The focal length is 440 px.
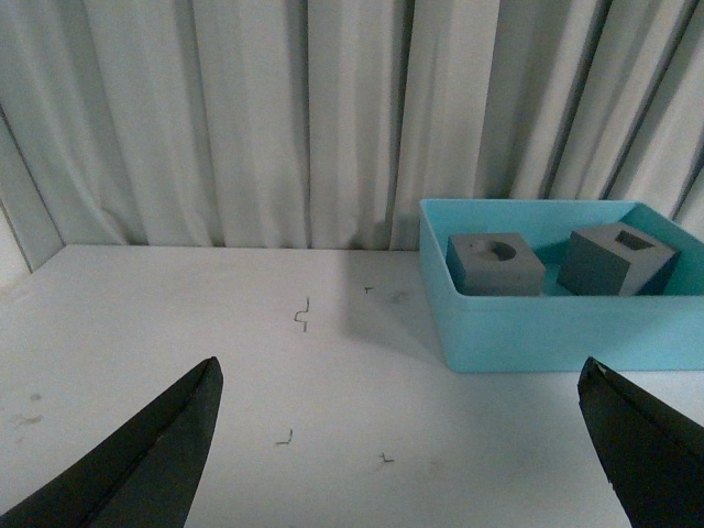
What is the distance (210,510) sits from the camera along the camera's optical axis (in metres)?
0.33

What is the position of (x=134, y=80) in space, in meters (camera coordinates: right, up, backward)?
(-0.263, 0.230, -0.528)

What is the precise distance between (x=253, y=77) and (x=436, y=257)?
308 millimetres

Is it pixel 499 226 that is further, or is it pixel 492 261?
pixel 499 226

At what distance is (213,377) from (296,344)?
1.335 feet

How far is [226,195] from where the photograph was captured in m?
0.62

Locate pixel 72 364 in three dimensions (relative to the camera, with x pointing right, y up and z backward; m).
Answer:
(-0.299, -0.101, -0.465)

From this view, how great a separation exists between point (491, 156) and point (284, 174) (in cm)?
28.6

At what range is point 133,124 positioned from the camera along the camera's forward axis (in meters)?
0.56

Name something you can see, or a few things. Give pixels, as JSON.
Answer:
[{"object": "blue box", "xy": [549, 331]}]

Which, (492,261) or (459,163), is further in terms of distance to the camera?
(459,163)

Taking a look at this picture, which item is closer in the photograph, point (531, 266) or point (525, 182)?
point (531, 266)

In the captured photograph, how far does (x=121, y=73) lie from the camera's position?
1.714ft

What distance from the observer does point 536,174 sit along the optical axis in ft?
1.98

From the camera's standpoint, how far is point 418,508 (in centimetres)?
33.9

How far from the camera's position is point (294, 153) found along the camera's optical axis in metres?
0.59

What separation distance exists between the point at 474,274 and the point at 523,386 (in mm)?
126

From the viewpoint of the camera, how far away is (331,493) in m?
0.35
